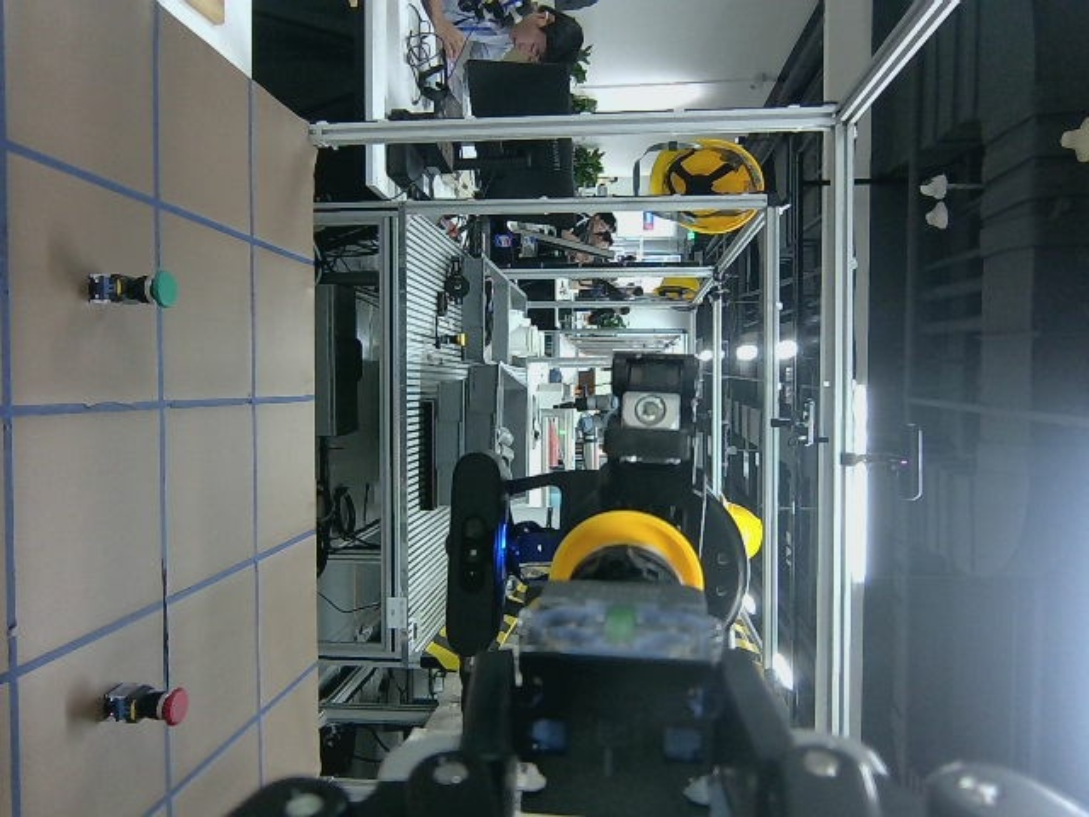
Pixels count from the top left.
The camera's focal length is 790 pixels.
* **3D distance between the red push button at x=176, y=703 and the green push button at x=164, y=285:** 0.447 metres
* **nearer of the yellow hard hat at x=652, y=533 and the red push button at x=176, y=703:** the yellow hard hat
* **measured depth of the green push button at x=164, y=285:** 0.840 metres
